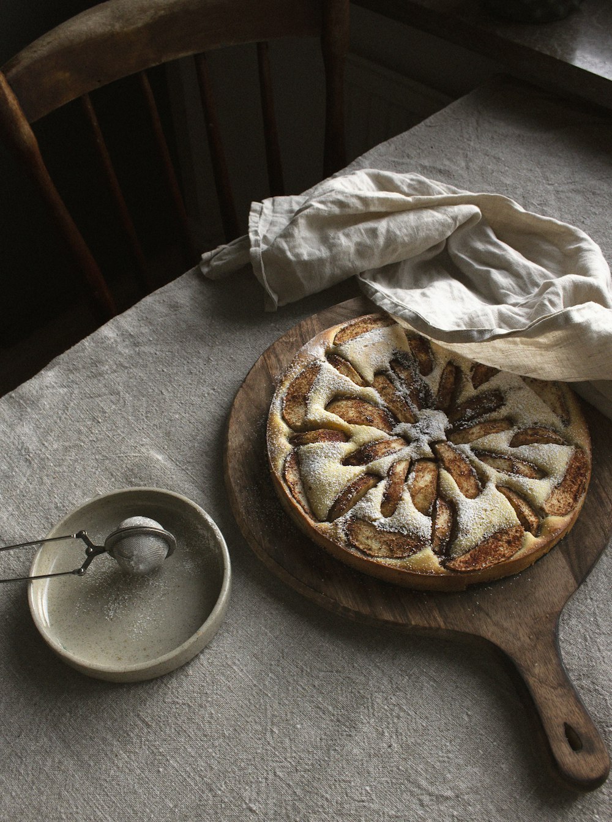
What is the distance between the ceramic bowl at (127,601) and the apple tart at (425,457), measured point to point?
26.1 centimetres
Determine the physical width of the apple tart.
26.0 centimetres
how wide would u say the ceramic bowl is
15.2 centimetres
Camera-to-ceramic bowl range?
82.3 centimetres
